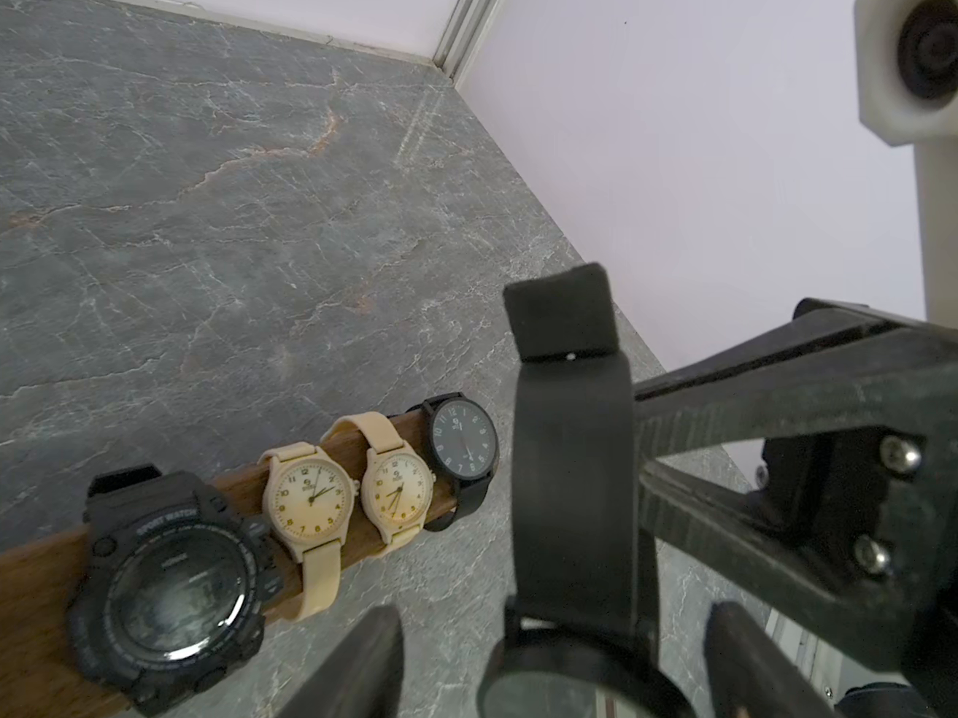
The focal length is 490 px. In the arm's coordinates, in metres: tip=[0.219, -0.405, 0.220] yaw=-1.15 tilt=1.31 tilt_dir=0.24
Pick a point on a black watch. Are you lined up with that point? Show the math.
Black watch: at (585, 705)
Spot straight below the gripper: (546, 633)
Gap right in the image: about 0.000 m
Gap up in the image: about -0.013 m
Image right, in the arm's axes = (cos(yaw), sin(yaw)) = (cos(-1.15), sin(-1.15)) = (0.408, -0.913)
Image up, in the arm's axes = (-sin(yaw), cos(yaw)) = (0.913, 0.408)
Move = gap right * image right + gap up * image up = 0.000 * (0.408, -0.913) + (-0.013) * (0.913, 0.408) = (-0.012, -0.005) m
Target = tip + move = (0.219, -0.405) + (-0.012, -0.005) = (0.207, -0.410) m
Distance to move = sqrt((-0.012)^2 + (-0.005)^2) = 0.013 m
Lined up (within 0.02 m)? 0.013 < 0.02, so yes
